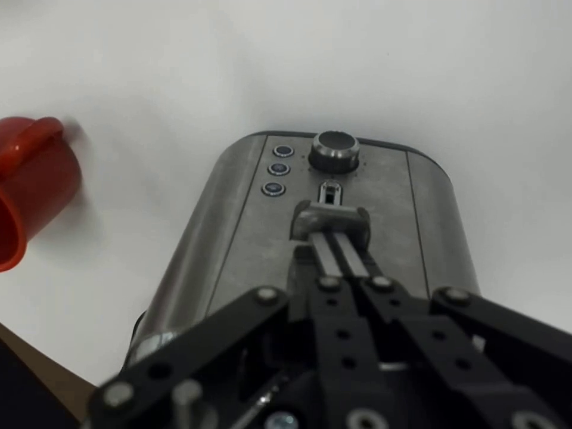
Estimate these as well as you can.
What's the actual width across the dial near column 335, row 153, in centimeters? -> 2.6 centimeters
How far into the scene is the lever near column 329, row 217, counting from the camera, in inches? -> 6.8 inches
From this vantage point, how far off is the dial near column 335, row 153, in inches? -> 9.1 inches
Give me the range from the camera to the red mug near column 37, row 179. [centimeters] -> 29.8 centimeters
